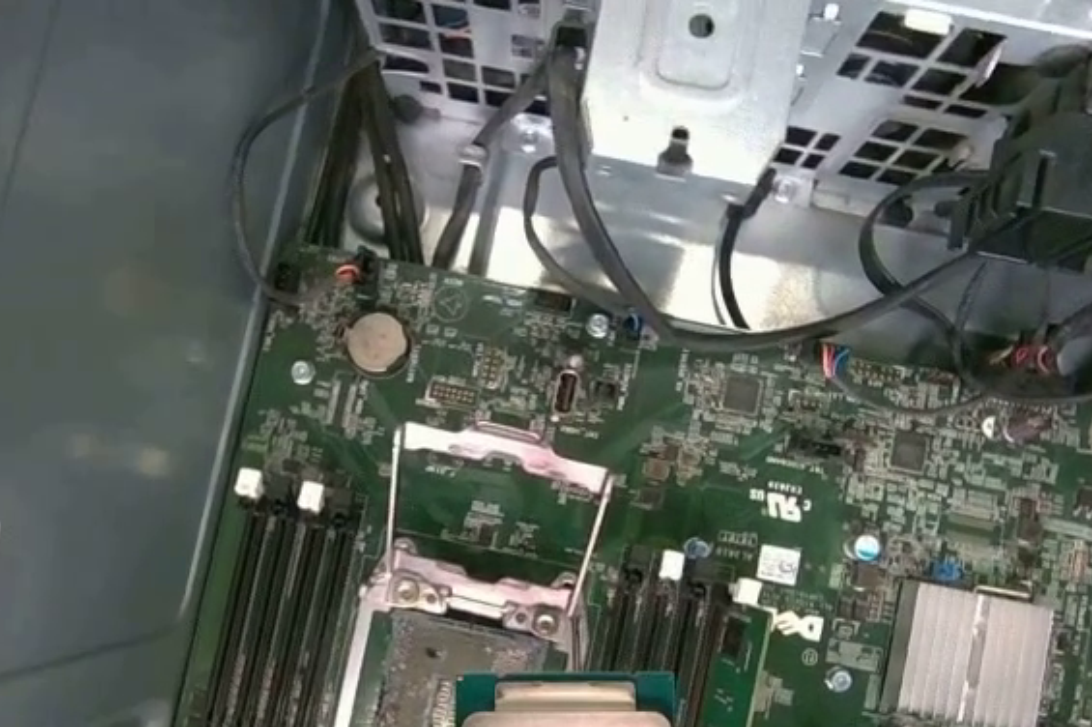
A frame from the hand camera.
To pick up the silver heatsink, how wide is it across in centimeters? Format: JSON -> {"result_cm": 4.7}
